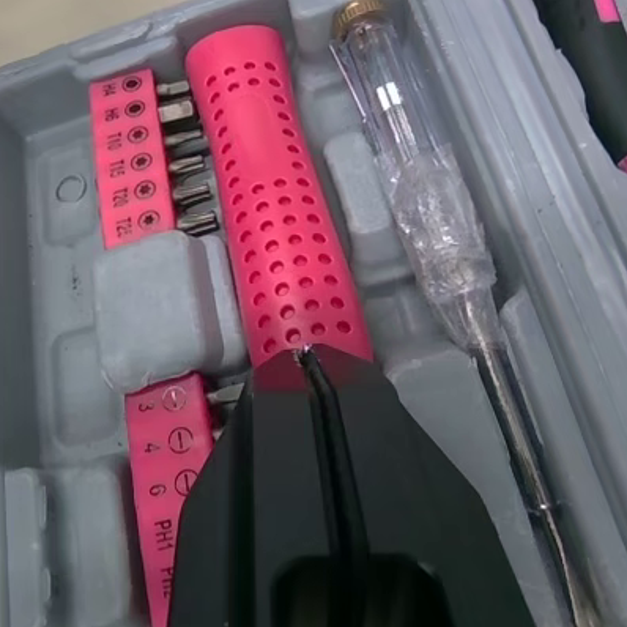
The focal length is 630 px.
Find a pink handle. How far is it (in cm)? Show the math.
Location: (298, 300)
Opposite edges: (224, 210), (321, 188)
Span in the image = sqrt((321 - 224)^2 + (210 - 188)^2) = 99 px
Actual span ≈ 2.0 cm
Depth = focal length * actual span / span in the image = 630 * 2.0 / 99 = 12.7 cm
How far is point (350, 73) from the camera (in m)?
0.137
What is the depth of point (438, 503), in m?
0.065
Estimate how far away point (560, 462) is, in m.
0.102
